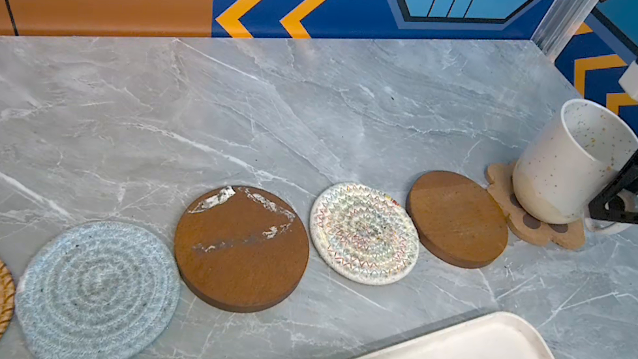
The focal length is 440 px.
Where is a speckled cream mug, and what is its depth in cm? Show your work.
Position in the image: (566, 167)
Opposite edges: (532, 215), (609, 111)
Span in the image = sqrt((609 - 532)^2 + (215 - 111)^2) = 129 px
True span ≈ 12.7 cm
Distance = focal length * true span / span in the image = 440 * 12.7 / 129 = 43.3 cm
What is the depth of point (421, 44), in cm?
64.3
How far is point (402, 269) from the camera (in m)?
0.395
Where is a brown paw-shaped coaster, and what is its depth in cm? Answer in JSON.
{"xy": [546, 237], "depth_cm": 47.6}
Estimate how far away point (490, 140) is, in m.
0.555
